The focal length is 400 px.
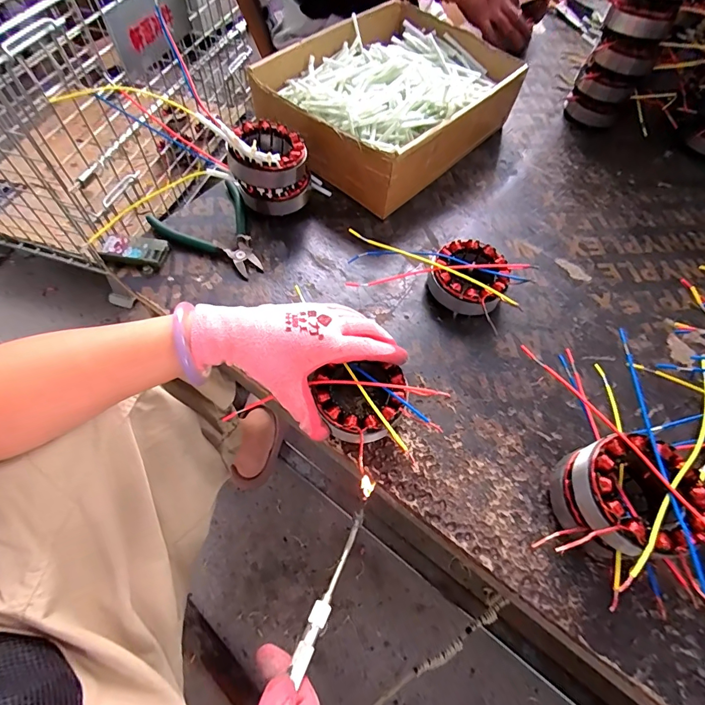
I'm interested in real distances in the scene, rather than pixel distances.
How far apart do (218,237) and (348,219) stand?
0.531 feet

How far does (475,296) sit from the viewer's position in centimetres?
42.3

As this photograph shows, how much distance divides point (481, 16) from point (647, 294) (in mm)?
582

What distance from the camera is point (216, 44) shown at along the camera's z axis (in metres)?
1.093

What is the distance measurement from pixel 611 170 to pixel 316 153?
1.456 feet

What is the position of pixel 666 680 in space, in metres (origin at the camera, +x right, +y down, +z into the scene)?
(0.233, 0.243, 0.296)

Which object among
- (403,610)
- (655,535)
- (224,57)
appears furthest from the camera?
(224,57)

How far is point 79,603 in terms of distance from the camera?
0.340m

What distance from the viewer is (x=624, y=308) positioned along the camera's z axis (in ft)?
1.555

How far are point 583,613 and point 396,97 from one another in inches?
22.22

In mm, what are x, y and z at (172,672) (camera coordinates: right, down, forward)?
(-174, 309, 391)

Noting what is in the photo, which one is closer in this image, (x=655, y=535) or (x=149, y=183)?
(x=655, y=535)

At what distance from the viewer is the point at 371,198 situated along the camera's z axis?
0.491 meters

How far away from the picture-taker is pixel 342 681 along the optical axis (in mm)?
724

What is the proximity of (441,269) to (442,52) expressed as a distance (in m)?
0.391

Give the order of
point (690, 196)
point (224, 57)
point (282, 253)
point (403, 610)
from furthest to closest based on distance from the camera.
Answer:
point (224, 57), point (403, 610), point (690, 196), point (282, 253)

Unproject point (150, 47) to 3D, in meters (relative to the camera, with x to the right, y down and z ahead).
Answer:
(-0.433, -0.654, 0.867)

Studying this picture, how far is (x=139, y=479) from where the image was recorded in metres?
0.382

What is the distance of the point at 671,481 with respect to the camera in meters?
0.296

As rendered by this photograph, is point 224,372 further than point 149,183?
No

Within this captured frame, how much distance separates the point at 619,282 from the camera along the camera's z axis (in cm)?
49.3

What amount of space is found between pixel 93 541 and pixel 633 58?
0.867 meters

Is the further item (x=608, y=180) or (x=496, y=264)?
(x=608, y=180)
